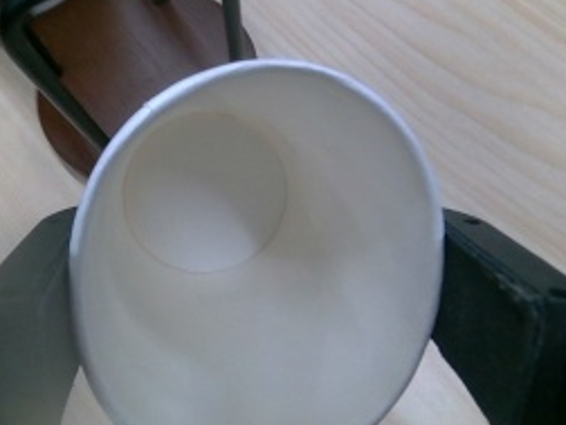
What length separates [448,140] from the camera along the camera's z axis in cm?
22.7

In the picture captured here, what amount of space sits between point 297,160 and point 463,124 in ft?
0.42

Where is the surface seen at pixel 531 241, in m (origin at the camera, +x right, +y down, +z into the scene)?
(0.100, 0.012, 0.215)

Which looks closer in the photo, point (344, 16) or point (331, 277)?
point (331, 277)

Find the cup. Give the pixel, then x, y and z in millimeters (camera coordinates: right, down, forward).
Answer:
(254, 264), at (-9, 16, 152)

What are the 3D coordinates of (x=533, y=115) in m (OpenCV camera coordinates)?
(0.109, -0.043, 0.231)

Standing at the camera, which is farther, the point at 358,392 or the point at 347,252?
the point at 347,252

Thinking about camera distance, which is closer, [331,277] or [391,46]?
[331,277]

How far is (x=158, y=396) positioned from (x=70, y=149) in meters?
0.16

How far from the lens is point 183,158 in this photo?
137mm

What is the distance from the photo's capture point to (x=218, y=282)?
14.6 cm

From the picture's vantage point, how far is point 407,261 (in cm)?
9.6

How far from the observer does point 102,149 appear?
17.8 centimetres

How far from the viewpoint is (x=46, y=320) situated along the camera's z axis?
0.214ft

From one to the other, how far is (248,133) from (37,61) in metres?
0.06

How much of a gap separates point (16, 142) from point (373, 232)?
0.640 ft

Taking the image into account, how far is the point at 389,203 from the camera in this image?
0.321 ft

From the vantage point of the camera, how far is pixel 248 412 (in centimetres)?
9.2
